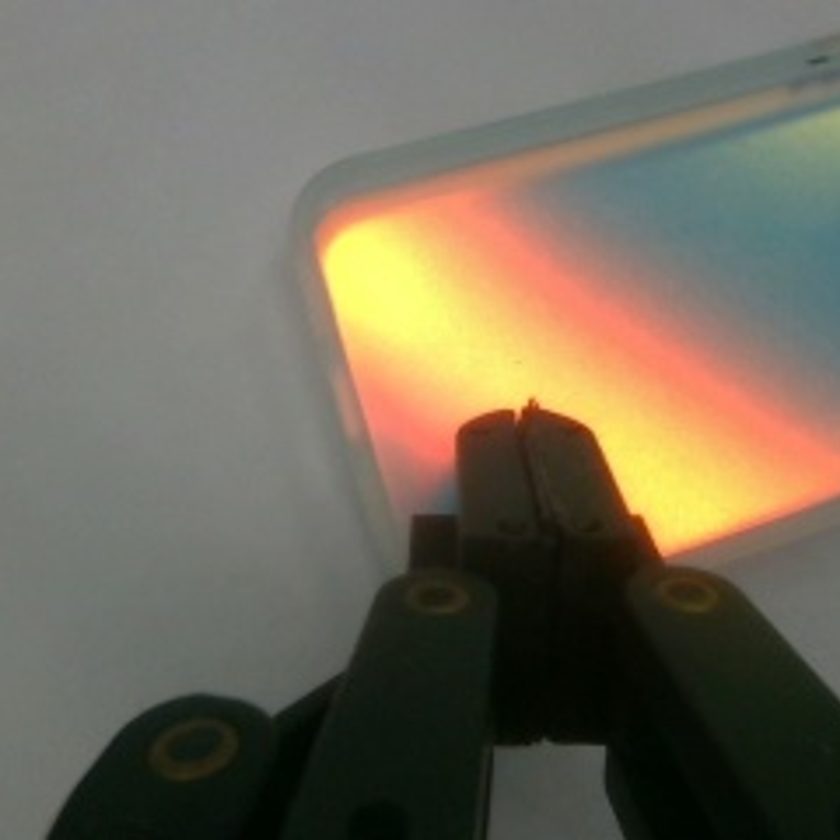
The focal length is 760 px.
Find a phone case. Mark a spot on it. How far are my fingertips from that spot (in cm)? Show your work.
Where the fingertips would meet: at (510, 463), depth ≈ 11.2 cm
Phone case: at (768, 257), depth ≈ 15.0 cm
Forward = object depth − fingertip depth = 15.0 − 11.2 = 3.8 cm
Right of the fingertips ≈ 5.4 cm
Down from the fingertips ≈ -3.9 cm
Total distance = √(forward² + right² + down²) = √(3.8² + 5.4² + (-3.9)²) = 7.7 cm
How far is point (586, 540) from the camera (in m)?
0.081
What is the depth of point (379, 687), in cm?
6.1
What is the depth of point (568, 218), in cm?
15.0
